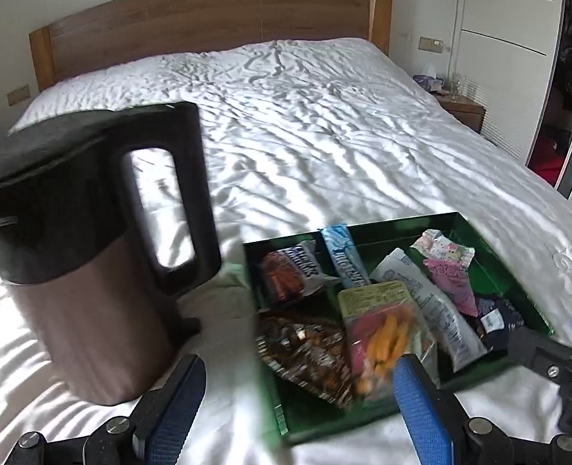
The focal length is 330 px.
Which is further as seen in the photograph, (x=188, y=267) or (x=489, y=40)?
(x=489, y=40)

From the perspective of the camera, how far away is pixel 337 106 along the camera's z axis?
2.778 feet

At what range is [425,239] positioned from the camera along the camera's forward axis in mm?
402

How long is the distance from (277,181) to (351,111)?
1.382 ft

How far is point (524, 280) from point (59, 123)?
1.667 ft

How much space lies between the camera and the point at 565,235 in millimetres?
399

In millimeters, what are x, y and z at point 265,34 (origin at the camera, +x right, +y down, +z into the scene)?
(-104, -962, 1383)

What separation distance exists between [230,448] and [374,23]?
5.872 feet

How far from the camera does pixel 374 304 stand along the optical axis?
0.297m

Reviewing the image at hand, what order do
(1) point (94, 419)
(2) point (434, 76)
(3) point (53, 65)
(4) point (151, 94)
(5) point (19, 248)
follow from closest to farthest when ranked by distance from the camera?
1. (5) point (19, 248)
2. (1) point (94, 419)
3. (4) point (151, 94)
4. (3) point (53, 65)
5. (2) point (434, 76)

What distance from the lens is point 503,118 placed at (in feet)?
4.457

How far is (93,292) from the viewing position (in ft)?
0.646

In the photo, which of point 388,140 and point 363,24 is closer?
point 388,140

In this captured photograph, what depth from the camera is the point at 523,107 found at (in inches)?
47.32

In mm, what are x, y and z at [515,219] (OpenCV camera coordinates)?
(375, -34, 447)

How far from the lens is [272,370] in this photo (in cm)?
24.2

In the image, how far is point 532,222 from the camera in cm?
43.7

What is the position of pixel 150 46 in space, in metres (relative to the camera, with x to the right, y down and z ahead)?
(-0.643, -0.910, 1.301)

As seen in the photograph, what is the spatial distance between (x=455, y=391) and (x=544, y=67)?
155.3 centimetres

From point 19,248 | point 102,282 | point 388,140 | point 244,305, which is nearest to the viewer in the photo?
point 19,248

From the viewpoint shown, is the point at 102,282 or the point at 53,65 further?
the point at 53,65

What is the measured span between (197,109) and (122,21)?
1557mm

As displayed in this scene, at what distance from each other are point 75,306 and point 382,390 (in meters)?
0.233
